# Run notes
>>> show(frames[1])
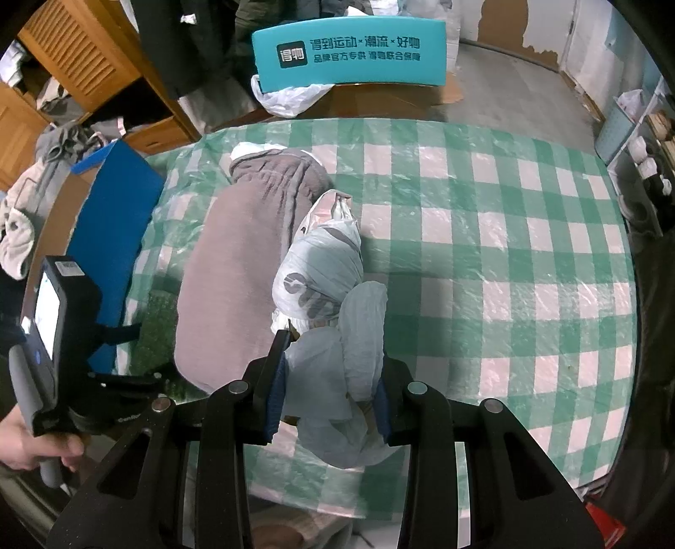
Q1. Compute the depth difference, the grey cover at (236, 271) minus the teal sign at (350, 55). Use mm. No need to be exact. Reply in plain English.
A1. Close to -150 millimetres.

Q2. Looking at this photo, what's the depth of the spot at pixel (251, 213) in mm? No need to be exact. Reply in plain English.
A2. Its depth is about 189 millimetres.

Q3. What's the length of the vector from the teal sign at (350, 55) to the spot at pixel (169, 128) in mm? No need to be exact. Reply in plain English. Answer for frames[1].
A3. That's roughly 702 millimetres.

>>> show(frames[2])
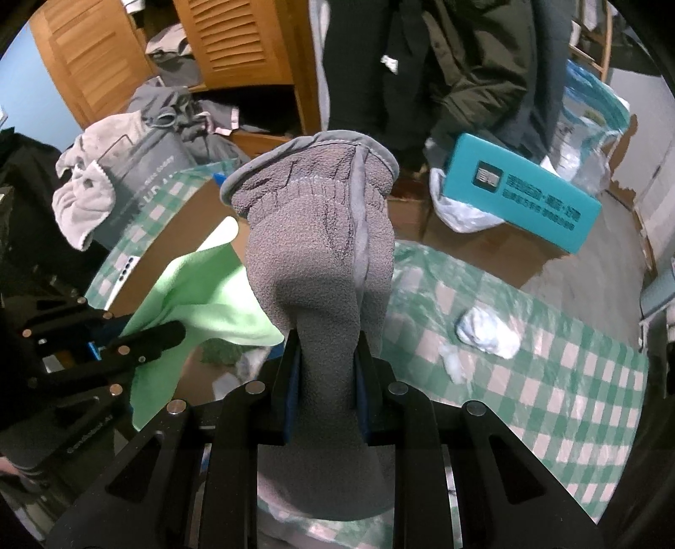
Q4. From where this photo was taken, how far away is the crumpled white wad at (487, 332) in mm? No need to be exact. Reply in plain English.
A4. The depth is 241 millimetres.

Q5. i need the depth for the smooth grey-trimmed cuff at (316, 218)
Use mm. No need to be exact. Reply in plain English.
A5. I'd estimate 101 millimetres.

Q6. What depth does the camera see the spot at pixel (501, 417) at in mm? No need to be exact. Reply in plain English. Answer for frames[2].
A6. 238 millimetres.

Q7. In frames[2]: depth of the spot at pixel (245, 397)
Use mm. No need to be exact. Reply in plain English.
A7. It's roughly 69 millimetres from the lens.

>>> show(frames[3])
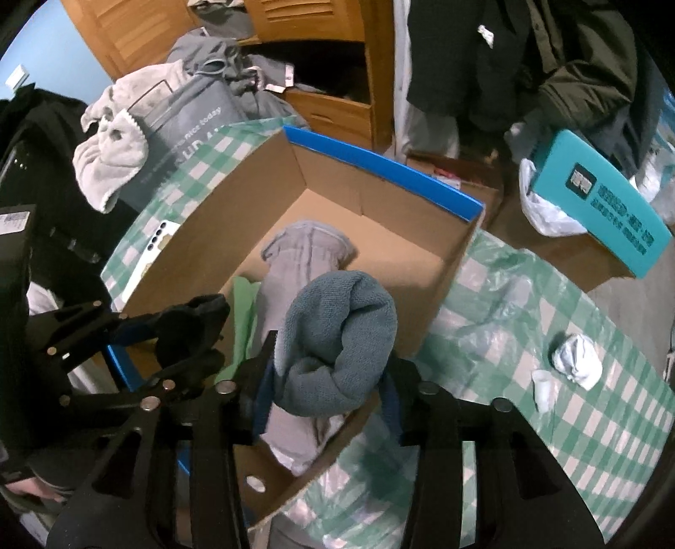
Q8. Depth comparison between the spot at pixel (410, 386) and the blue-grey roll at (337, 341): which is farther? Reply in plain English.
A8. Probably the blue-grey roll at (337, 341).

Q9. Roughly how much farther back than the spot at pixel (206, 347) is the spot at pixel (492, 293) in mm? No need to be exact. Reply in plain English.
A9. About 94 millimetres.

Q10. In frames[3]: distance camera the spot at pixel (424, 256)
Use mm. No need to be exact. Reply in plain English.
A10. Maybe 279 millimetres.

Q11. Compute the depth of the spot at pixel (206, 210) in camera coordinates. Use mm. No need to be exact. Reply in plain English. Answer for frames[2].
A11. About 351 millimetres from the camera.

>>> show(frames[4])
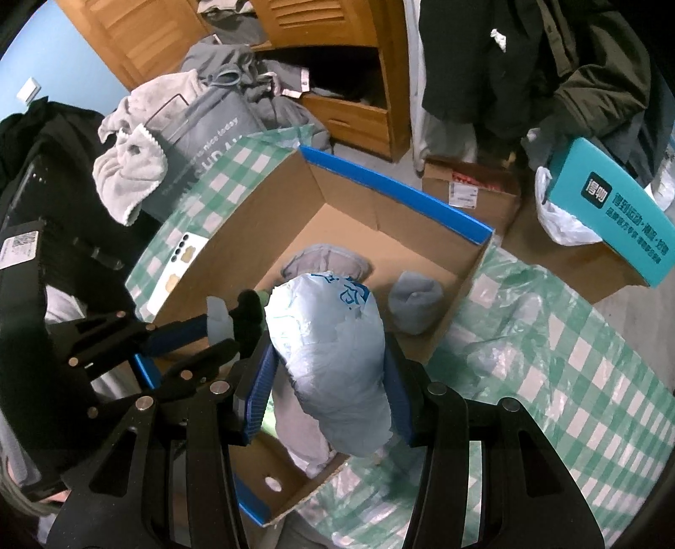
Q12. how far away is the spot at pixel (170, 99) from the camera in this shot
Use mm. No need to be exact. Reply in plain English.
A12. Close to 361 millimetres.

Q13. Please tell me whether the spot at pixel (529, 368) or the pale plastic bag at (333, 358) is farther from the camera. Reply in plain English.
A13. The spot at pixel (529, 368), it's more distant.

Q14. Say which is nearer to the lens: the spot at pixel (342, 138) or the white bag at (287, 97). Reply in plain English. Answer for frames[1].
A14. Should be the spot at pixel (342, 138).

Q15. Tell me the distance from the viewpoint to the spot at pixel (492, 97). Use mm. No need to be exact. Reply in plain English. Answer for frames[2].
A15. I'd say 286 millimetres.

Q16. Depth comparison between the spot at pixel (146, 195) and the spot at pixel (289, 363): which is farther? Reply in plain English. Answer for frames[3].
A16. The spot at pixel (146, 195), it's more distant.

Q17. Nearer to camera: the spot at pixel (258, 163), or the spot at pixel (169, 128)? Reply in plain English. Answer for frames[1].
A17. Pretty sure it's the spot at pixel (258, 163).

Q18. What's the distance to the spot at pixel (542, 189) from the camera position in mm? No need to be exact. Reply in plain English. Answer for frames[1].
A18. 202 millimetres from the camera.

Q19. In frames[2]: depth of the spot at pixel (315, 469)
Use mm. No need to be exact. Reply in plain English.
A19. 79 millimetres or so.

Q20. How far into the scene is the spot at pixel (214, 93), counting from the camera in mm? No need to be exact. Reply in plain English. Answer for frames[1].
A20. It's about 596 millimetres away.

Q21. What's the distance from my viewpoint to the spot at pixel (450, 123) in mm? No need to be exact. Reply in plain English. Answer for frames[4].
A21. 537 millimetres from the camera.

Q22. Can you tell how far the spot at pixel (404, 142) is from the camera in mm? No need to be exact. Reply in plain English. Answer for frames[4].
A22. About 750 millimetres from the camera.

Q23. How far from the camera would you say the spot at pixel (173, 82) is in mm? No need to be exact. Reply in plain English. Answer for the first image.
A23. I'd say 402 millimetres.

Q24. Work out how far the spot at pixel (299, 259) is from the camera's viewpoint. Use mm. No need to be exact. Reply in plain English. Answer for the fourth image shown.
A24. 260 millimetres from the camera.

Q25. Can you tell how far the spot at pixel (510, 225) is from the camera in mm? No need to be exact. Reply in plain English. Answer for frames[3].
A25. That's 474 millimetres.

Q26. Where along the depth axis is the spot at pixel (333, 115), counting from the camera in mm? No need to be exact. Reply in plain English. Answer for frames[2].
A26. The depth is 497 millimetres.

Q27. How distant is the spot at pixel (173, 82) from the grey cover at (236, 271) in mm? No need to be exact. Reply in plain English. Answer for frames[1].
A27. approx 574 millimetres

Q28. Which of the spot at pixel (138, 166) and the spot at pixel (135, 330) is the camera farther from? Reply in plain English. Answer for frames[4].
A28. The spot at pixel (138, 166) is more distant.

